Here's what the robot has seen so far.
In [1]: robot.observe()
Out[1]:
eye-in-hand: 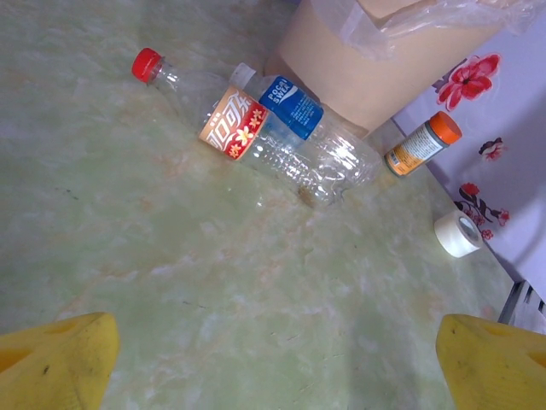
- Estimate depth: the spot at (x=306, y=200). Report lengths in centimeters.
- That's 38.8 centimeters.
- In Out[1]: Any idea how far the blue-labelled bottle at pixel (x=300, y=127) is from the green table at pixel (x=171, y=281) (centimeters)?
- They're about 22.3 centimeters apart.
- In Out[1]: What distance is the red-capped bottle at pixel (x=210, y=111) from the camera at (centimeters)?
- Estimated at 31.5 centimeters.
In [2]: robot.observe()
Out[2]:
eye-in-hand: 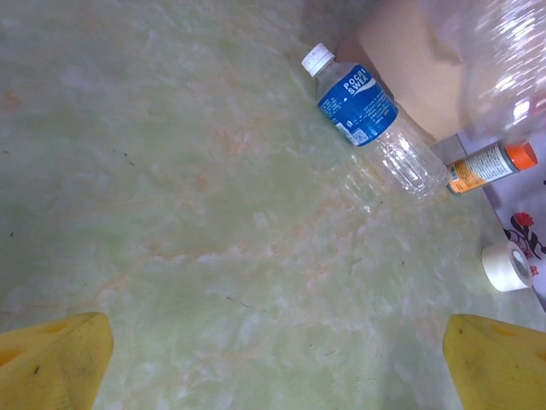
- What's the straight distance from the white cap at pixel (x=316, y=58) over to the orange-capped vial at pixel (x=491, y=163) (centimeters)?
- It comes to 29.6 centimeters.
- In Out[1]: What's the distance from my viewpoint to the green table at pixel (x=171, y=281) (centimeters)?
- 25.1 centimeters.
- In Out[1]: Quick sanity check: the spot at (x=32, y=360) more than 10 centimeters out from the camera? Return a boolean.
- false
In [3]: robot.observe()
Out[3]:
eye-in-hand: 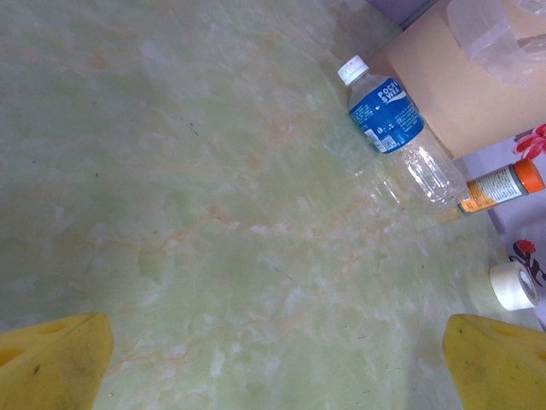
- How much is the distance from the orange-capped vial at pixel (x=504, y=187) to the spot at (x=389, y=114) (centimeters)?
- It comes to 25.4 centimeters.
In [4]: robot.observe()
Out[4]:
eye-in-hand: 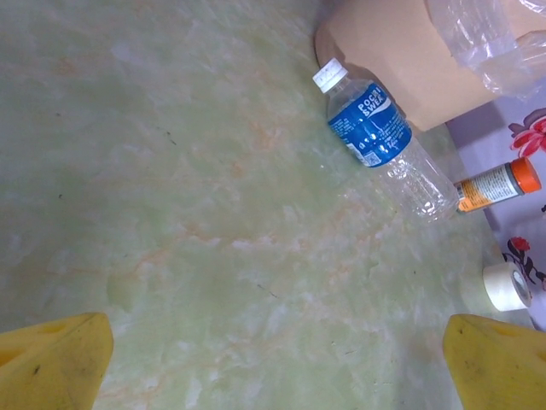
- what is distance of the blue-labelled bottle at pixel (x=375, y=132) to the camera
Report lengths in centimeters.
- Estimated at 32.4 centimeters.
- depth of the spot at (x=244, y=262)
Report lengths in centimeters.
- Looks like 22.5 centimeters.
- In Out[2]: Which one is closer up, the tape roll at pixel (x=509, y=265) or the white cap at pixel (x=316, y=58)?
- The white cap.
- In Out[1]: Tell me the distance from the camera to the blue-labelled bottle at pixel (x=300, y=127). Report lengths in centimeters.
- 38.2 centimeters from the camera.
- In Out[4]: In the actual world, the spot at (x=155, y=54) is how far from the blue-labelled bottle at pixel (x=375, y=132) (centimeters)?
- Estimated: 20.6 centimeters.
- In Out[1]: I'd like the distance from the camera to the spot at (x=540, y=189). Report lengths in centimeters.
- Its depth is about 58.8 centimeters.
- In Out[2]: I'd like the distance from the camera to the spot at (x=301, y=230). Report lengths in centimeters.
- Its depth is about 29.3 centimeters.
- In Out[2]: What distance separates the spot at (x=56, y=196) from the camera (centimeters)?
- 18.9 centimeters, roughly.
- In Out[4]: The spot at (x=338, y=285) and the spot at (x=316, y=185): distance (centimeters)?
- Roughly 9.2 centimeters in a straight line.
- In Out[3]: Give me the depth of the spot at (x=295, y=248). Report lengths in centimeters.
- Maybe 25.7 centimeters.
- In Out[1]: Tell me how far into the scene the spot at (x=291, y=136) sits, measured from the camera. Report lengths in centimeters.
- It's roughly 36.8 centimeters from the lens.
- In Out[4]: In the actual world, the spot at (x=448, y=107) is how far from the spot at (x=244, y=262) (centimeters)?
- Around 30.9 centimeters.
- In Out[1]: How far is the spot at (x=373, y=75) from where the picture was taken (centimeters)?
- It's roughly 38.3 centimeters from the lens.
